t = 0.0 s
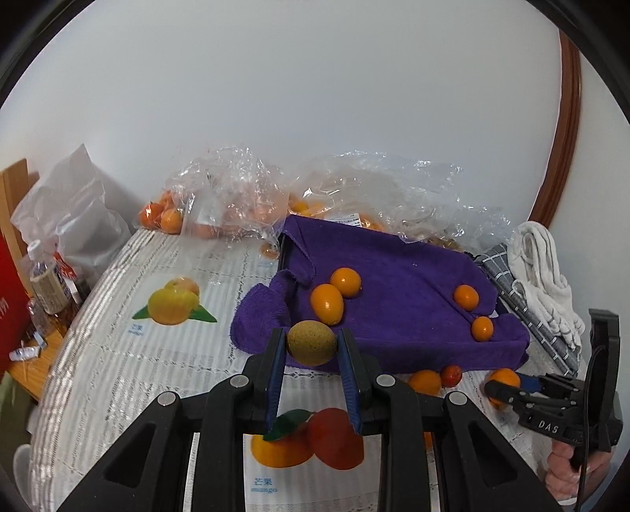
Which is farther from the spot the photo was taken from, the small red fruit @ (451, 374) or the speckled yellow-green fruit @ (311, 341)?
the small red fruit
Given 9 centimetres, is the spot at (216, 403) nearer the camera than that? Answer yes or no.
yes
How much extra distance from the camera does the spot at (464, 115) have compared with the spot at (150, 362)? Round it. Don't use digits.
nineteen centimetres
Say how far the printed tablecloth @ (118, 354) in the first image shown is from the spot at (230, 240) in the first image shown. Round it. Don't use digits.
twenty-one centimetres
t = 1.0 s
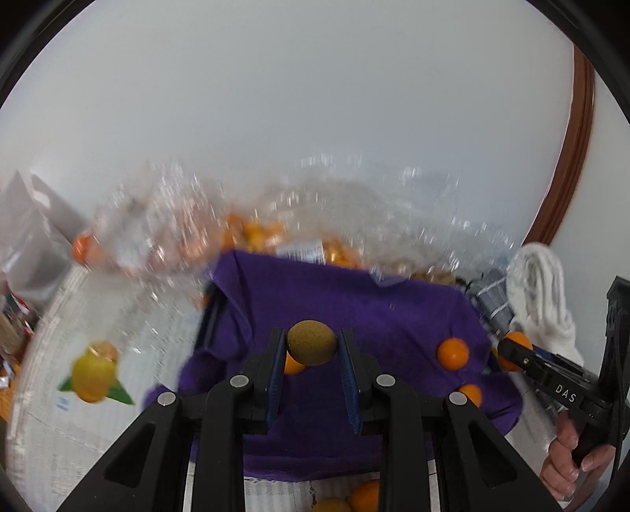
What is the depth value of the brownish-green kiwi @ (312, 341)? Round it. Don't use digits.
twelve centimetres
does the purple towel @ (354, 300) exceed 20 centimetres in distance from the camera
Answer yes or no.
yes
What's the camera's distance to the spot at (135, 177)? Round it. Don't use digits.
twenty-one centimetres
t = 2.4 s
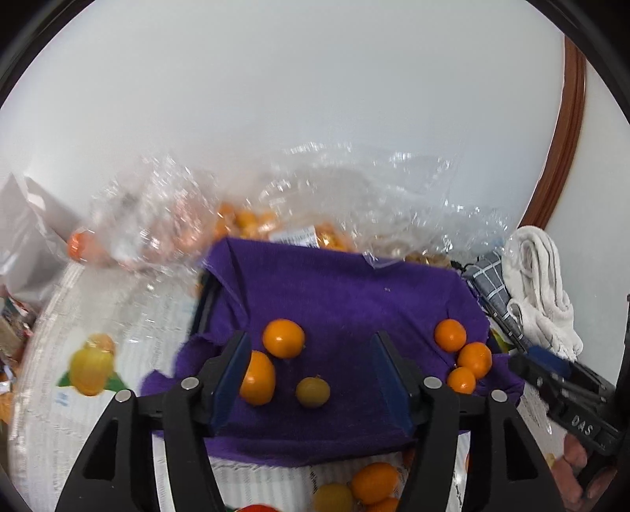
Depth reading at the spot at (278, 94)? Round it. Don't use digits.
twenty-five centimetres
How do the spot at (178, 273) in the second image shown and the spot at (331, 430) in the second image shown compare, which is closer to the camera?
the spot at (331, 430) in the second image shown
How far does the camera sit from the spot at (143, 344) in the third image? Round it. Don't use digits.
seventeen centimetres
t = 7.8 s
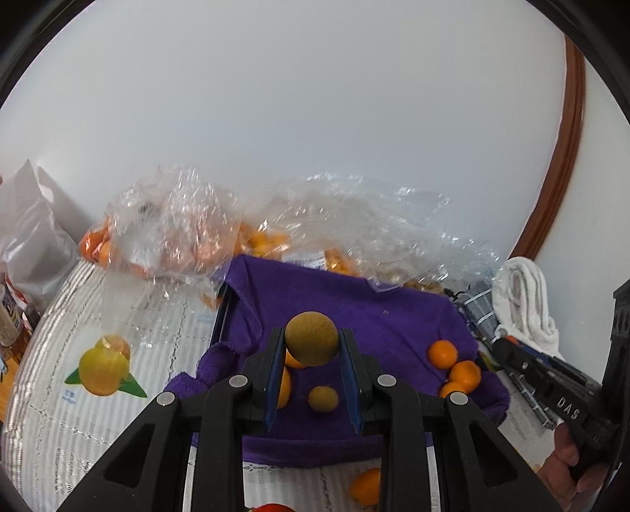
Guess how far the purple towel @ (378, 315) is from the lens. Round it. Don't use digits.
thirty-one centimetres
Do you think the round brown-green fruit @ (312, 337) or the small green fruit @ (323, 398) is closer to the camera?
the round brown-green fruit
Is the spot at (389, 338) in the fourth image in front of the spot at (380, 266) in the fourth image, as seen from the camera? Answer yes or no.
yes
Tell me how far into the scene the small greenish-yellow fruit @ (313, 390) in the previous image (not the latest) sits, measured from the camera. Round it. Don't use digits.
sixteen centimetres
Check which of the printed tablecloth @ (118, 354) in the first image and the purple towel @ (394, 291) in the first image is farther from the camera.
the purple towel
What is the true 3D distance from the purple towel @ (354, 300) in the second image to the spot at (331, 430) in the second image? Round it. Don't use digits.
sixteen centimetres
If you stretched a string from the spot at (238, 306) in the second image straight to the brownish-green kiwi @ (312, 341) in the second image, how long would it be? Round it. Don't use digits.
twelve centimetres
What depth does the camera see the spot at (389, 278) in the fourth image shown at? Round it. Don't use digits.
thirty-three centimetres
